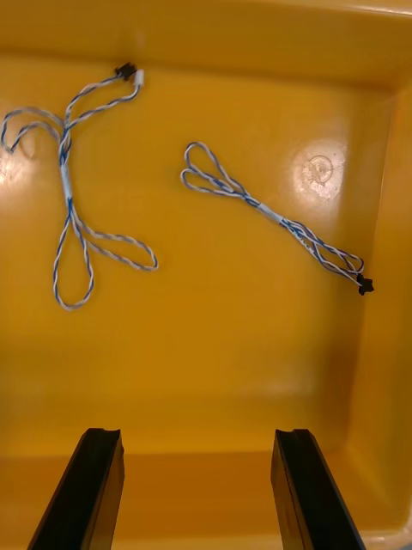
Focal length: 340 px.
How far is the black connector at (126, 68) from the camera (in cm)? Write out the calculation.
Actual size ≈ 1.0 cm
Endpoints: (120, 75), (132, 63)
Size in pixels = √((132 - 120)² + (75 - 63)²) = 17 px
Distance = focal length · actual size / size in pixels = 340 · 1.0 / 17 = 20.0 cm
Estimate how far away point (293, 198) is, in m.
0.229
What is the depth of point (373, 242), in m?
0.239
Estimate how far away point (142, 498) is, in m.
0.227
